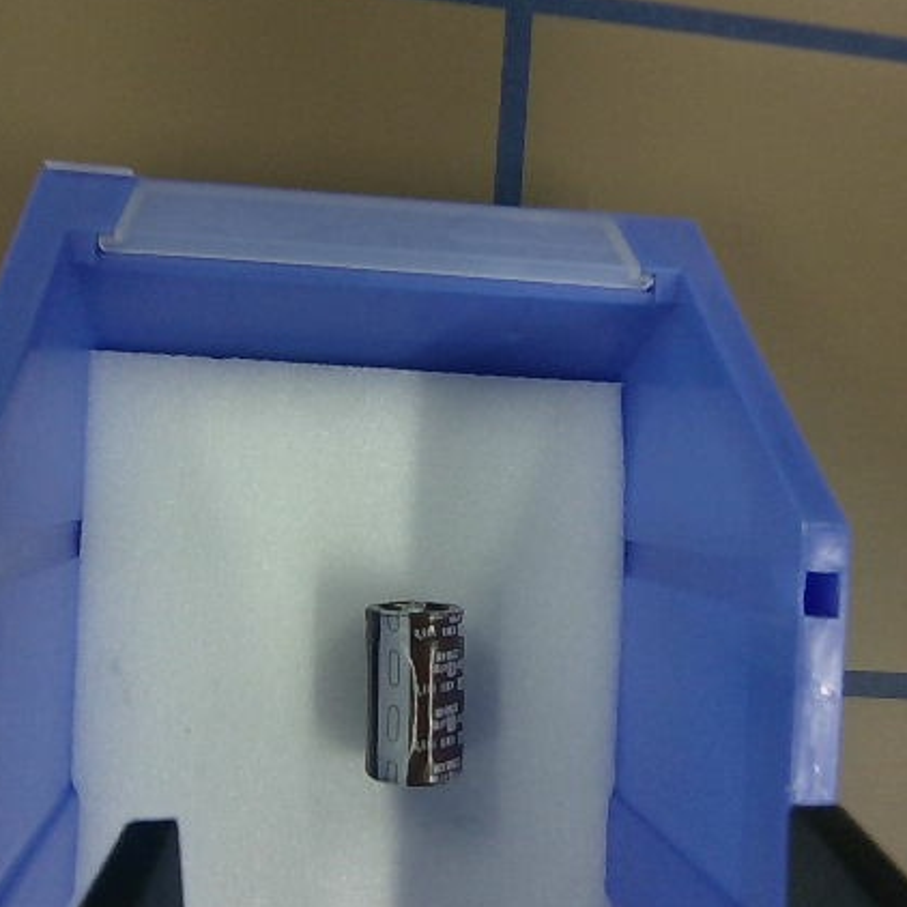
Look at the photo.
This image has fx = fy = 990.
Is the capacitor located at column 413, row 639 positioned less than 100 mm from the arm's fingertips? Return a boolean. false
